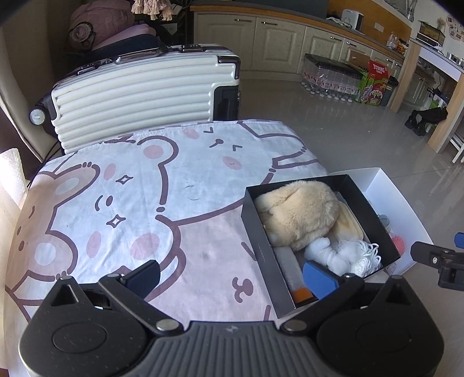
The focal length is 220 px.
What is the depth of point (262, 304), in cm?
27.2
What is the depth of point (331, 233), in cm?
32.8
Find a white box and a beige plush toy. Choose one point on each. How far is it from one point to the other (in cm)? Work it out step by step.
White box: at (380, 191), depth ≈ 58.9 cm
Beige plush toy: at (298, 212), depth ≈ 27.9 cm
Gap in the image plane ≈ 40.8 cm
Depth gap = 58.9 - 27.9 = 31.0 cm
Total distance = √(gap in the image plane² + depth gap²) = √(40.8² + 31.0²) = 51.2 cm
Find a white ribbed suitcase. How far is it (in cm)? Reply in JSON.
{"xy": [108, 98], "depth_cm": 38.4}
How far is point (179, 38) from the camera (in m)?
0.908
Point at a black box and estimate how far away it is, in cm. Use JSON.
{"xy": [342, 185], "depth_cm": 36.4}
